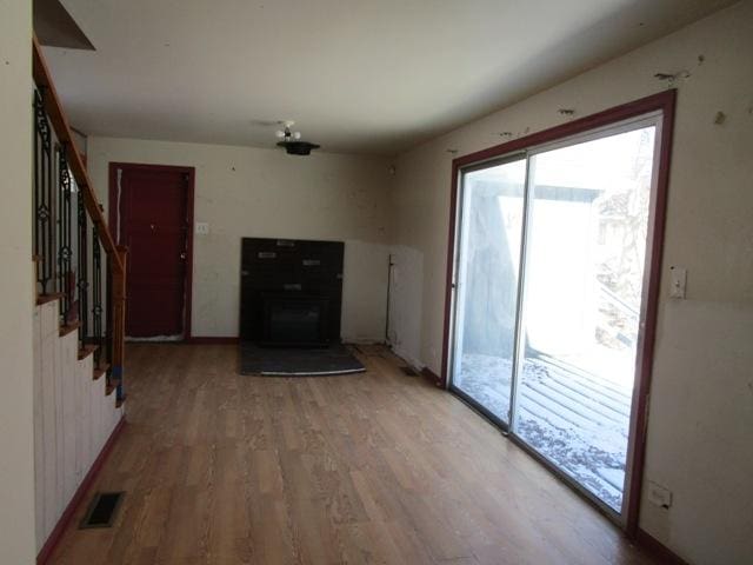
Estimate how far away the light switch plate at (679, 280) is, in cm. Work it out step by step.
Endpoints: (678, 266), (677, 298)
Physical span ~ 14.0 cm
Span in the image = sqrt((678 - 677)**2 + (298 - 266)**2) = 32 px
Focal length ~ 540 px
Distance from the camera = focal length * physical span / span in the image = 540 * 14.0 / 32 = 236.2 cm
